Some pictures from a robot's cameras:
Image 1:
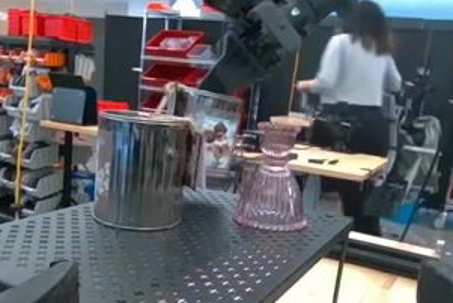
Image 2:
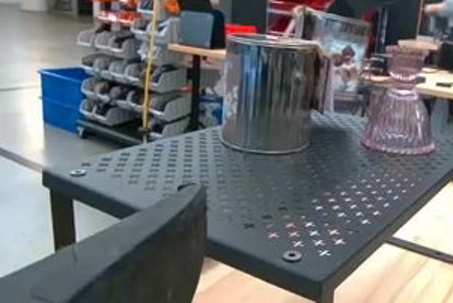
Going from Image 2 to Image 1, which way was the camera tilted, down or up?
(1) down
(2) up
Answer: 2
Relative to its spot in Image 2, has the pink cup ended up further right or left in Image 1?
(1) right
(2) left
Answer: 2
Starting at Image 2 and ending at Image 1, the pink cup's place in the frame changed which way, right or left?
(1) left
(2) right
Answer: 1
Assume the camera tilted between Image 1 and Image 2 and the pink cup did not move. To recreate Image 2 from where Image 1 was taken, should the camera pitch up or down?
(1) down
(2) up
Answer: 1
